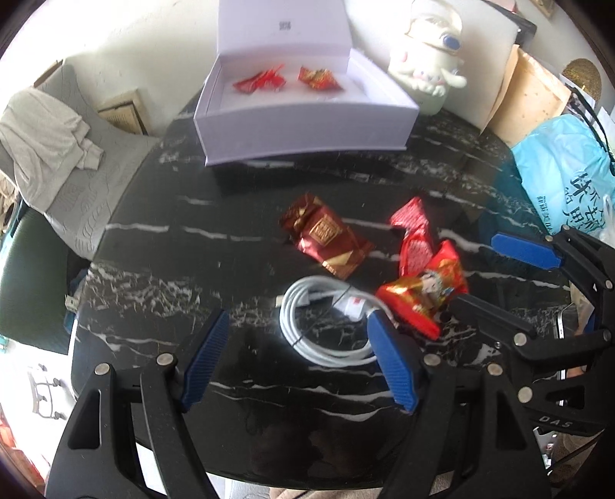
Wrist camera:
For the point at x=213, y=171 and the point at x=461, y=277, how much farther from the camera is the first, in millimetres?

My estimate is 87 mm.

